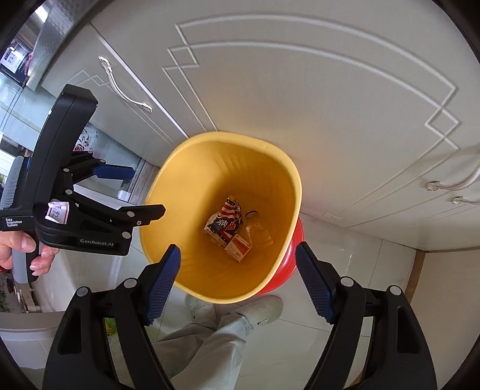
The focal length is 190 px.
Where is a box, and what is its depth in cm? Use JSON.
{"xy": [238, 247], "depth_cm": 41.5}
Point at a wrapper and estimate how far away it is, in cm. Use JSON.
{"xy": [223, 222], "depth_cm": 40.7}
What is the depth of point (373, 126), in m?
0.125
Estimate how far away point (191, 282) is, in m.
0.231
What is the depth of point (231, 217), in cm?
41.7
